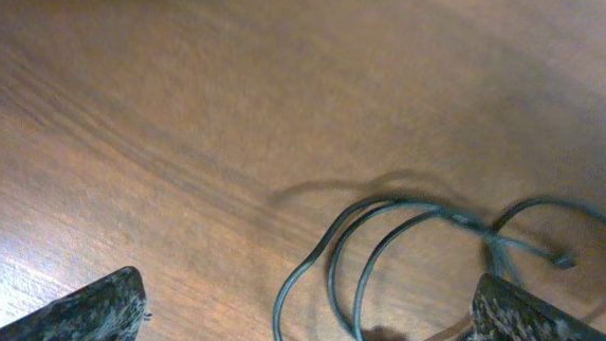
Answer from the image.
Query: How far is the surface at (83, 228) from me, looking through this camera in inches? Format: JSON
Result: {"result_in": 10.9}
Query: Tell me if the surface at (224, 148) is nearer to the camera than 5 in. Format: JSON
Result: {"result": false}
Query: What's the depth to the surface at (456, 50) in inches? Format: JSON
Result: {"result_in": 12.7}
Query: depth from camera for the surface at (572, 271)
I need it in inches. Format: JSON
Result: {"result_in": 12.2}
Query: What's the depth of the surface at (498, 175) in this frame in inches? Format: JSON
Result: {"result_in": 12.3}
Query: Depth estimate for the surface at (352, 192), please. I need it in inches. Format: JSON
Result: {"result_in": 11.8}
